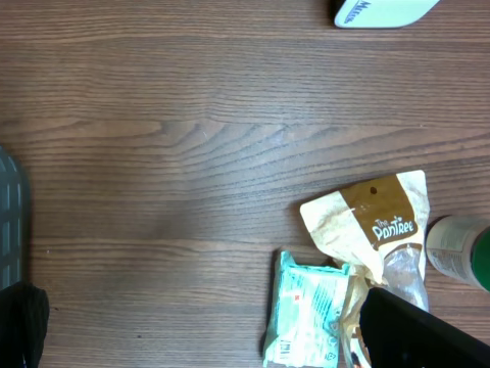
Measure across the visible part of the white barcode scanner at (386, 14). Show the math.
Actual size ≈ 8.5 cm
Edges: (336, 14), (424, 14)
Apparent size = 424 - 336 = 88 px
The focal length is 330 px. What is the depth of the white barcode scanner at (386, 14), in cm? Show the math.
Depth = focal length · actual size / apparent size = 330 · 8.5 / 88 = 31.9 cm
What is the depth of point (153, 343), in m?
0.351
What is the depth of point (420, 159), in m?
0.355
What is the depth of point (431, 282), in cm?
35.9
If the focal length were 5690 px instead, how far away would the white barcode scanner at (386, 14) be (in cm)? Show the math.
Depth = focal length · actual size / apparent size = 5690 · 8.5 / 88 = 549.6 cm
